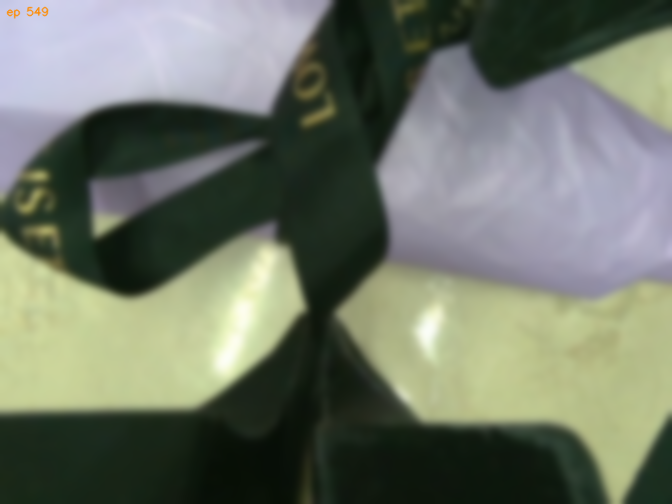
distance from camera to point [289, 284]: 206 mm.
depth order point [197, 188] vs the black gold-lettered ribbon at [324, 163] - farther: Point [197, 188].
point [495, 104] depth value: 147 mm.
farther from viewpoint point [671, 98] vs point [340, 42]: Point [671, 98].
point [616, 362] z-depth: 205 mm.
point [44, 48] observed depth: 129 mm.
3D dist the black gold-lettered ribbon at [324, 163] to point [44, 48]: 89 mm.
